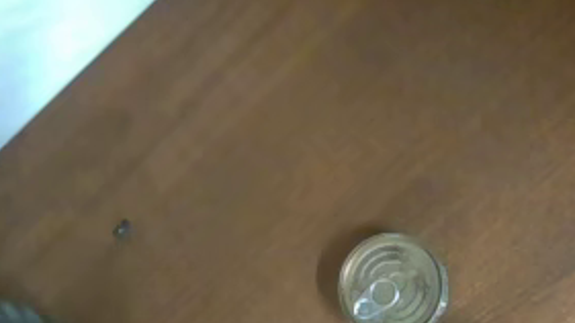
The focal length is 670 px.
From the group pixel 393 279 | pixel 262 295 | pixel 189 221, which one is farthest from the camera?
pixel 189 221

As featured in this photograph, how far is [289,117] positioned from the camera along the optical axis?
21.99 inches

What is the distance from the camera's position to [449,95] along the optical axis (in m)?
0.514

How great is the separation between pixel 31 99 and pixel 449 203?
15.11 inches

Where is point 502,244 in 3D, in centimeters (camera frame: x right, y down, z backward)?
(15.8, 6.0, -46.8)

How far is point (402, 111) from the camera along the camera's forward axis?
1.721 feet

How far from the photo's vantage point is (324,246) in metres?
0.518

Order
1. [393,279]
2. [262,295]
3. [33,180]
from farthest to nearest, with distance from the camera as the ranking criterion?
[33,180] → [262,295] → [393,279]

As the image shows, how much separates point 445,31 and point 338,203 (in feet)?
0.531

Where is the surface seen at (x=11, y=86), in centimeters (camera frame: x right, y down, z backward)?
(-23.0, -6.1, -61.3)

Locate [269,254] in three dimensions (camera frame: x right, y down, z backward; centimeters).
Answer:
(-1.3, 7.5, -53.3)

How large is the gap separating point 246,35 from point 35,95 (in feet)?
0.645

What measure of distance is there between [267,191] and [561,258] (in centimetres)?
23.7

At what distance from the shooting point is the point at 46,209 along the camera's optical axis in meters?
0.620

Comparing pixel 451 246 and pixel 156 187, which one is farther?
pixel 156 187

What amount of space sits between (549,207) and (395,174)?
119 millimetres

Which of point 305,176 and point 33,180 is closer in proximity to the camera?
point 305,176

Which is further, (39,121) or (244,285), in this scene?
(39,121)

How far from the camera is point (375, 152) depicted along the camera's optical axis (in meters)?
0.523

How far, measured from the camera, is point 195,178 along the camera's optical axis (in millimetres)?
575

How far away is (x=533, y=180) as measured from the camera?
1.550ft

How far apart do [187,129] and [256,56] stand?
8.6 centimetres

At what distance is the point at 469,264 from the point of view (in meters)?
0.473
